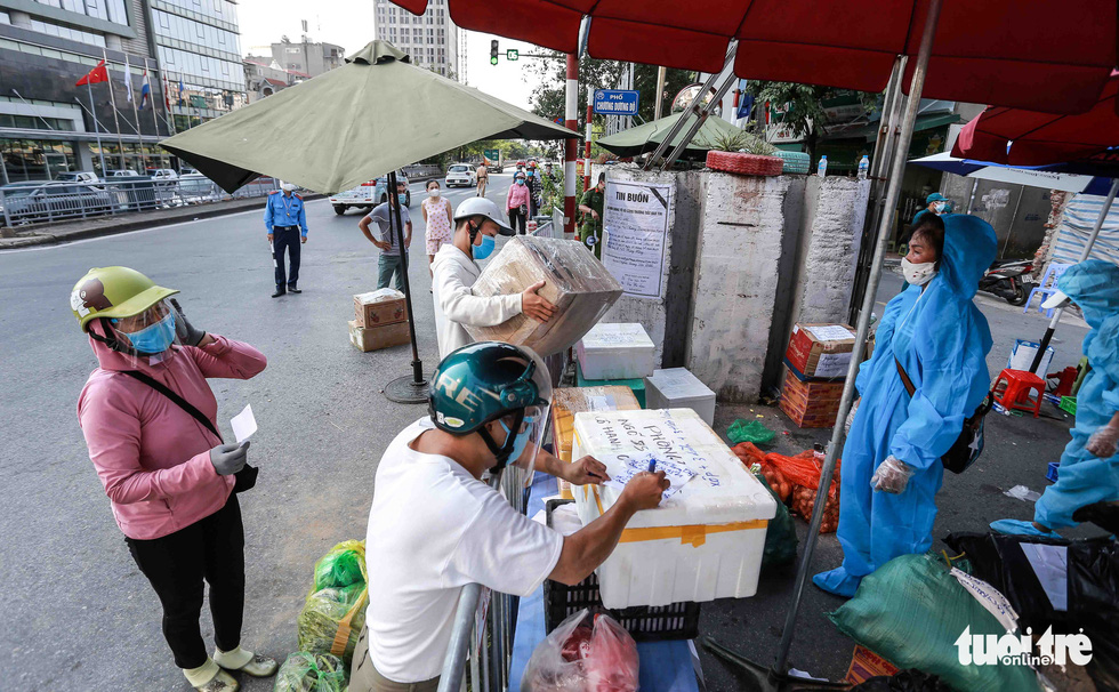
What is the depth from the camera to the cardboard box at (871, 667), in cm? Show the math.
Edge pixels: (853, 650), (898, 671)
Physical size parallel to the image plane ~ 20.2 cm
Apparent size = sqrt((898 - 853)**2 + (671 - 650)**2) = 50 px
Focal length ~ 550 px
Distance = focal length * physical size / apparent size = 550 * 20.2 / 50 = 222.2 cm
